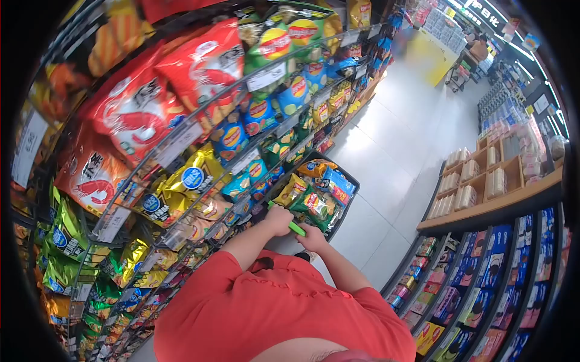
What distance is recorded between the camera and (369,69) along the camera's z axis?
0.818m

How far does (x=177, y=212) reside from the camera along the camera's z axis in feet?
1.531

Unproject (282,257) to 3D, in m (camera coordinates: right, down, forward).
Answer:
(-0.034, 0.216, 0.518)

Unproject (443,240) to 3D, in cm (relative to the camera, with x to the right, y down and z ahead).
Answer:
(122.6, 45.8, 110.8)

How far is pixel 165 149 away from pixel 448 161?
2463 millimetres

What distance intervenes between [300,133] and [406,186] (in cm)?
140.7

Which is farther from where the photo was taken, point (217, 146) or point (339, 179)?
point (339, 179)

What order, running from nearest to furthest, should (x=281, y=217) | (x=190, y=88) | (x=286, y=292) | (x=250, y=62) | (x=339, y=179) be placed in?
(x=190, y=88)
(x=286, y=292)
(x=250, y=62)
(x=281, y=217)
(x=339, y=179)

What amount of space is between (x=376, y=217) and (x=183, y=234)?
1494 millimetres

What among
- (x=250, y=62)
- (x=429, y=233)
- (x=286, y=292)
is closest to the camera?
(x=286, y=292)

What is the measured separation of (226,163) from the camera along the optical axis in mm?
587

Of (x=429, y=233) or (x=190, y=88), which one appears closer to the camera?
(x=190, y=88)

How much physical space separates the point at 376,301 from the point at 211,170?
1.712 ft

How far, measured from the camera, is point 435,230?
4.134ft

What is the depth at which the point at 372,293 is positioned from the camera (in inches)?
15.22

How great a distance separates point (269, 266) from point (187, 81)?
44.3cm

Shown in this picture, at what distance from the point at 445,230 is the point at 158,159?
180.7 centimetres

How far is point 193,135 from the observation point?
28.7cm

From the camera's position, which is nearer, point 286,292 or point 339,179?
point 286,292

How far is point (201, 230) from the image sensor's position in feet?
2.058

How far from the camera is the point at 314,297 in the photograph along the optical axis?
29.2 centimetres

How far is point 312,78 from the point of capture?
0.638 metres

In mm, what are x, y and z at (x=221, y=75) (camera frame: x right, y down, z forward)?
(-121, -180, 251)
